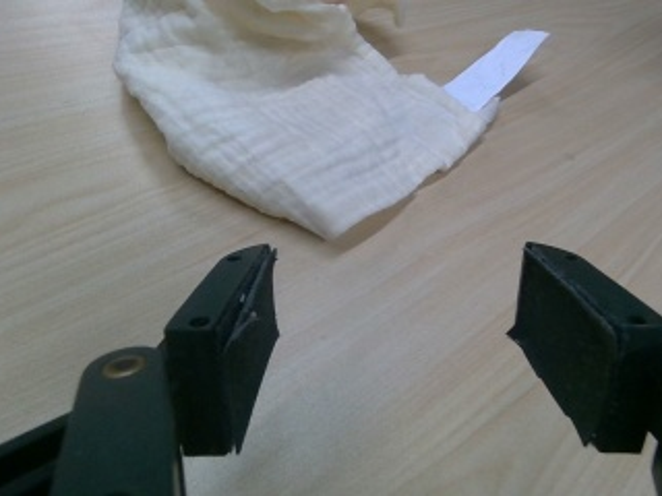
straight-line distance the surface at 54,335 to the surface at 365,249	11.3 centimetres
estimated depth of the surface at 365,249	18.5 centimetres
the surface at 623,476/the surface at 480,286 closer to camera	The surface at 623,476
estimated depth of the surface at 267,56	24.7 centimetres
